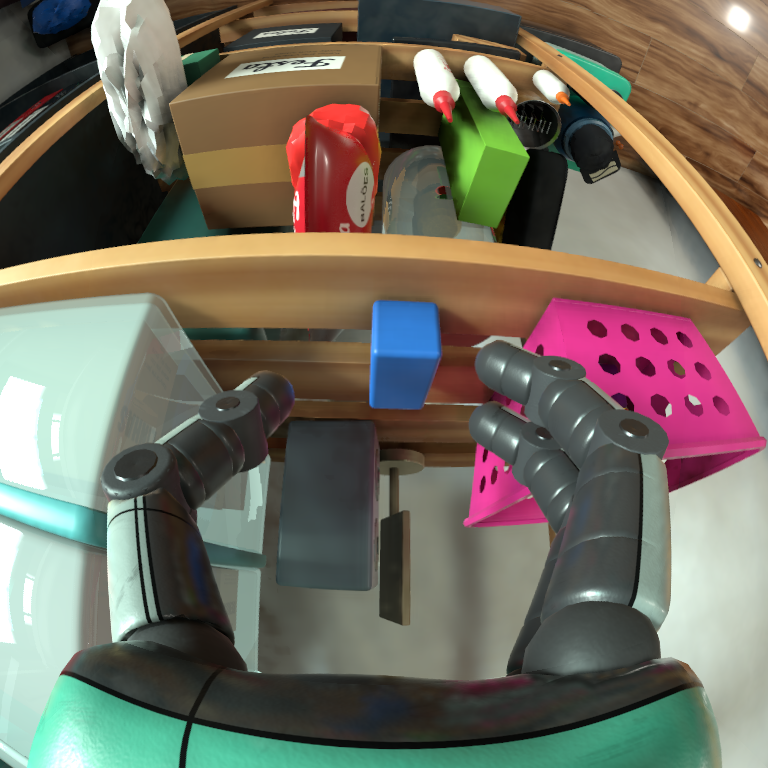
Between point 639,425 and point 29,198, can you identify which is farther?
point 29,198

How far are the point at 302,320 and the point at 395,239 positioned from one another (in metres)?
0.063

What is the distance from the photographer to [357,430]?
0.292 m

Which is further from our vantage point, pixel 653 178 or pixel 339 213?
pixel 653 178

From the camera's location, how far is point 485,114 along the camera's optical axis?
327 mm

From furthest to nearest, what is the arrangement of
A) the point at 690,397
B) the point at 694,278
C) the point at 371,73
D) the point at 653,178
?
the point at 653,178
the point at 694,278
the point at 690,397
the point at 371,73

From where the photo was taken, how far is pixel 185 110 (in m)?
0.262

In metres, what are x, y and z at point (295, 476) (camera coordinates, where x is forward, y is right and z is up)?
(0.277, -0.067, -0.070)

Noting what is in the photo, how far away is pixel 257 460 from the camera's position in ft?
0.352

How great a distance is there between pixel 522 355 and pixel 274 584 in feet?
1.671

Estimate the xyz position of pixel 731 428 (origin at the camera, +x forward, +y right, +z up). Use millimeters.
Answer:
(126, 163, -21)

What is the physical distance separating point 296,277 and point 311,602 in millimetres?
472

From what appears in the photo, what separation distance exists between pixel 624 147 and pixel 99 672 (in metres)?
1.688

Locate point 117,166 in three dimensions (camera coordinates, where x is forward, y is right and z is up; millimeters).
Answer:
(461, -449, 366)

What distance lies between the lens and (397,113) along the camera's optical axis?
1.432 feet

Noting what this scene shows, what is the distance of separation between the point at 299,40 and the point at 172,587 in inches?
30.20

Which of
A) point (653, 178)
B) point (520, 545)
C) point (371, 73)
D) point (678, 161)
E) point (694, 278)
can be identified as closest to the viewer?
point (678, 161)

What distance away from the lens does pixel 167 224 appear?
43.0cm

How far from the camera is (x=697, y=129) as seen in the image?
0.892 m

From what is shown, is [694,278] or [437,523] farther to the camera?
[694,278]

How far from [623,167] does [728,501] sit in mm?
1277

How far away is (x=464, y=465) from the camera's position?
41.6 centimetres

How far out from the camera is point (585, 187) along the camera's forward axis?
100.8cm
